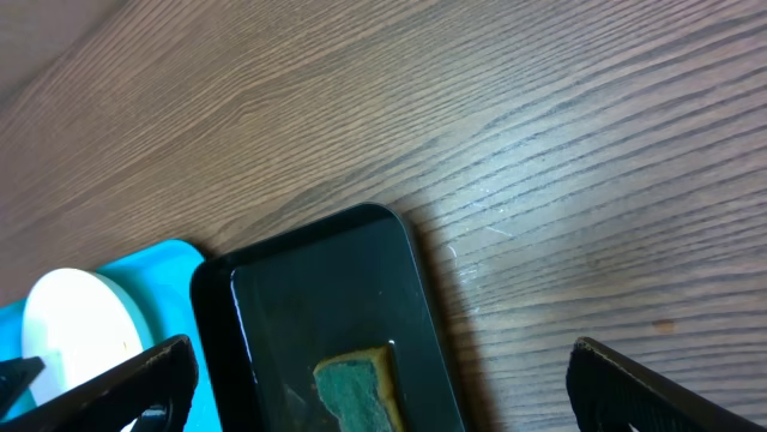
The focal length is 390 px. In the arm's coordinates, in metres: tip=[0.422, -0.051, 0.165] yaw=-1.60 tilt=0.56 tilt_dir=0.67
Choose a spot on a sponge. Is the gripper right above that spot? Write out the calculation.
Sponge: pixel (357, 390)
Where the gripper would land: (480, 265)
Offset right in the image ≈ -0.075 m
Offset up in the image ≈ -0.083 m
Image right, in the arm's axes = (cos(yaw), sin(yaw)) = (cos(-1.60), sin(-1.60)) = (-0.029, -1.000)
Image up, in the arm's axes = (-sin(yaw), cos(yaw)) = (1.000, -0.029)
Move = offset right · image right + offset up · image up = -0.075 · (-0.029, -1.000) + (-0.083) · (1.000, -0.029) = (-0.081, 0.077) m
Target = tip + move = (0.422, -0.051) + (-0.081, 0.077) = (0.341, 0.026) m
Length of the move = √((-0.081)² + 0.077²) = 0.112 m
Lined up (within 0.02 m)? 0.112 ≥ 0.02, so no
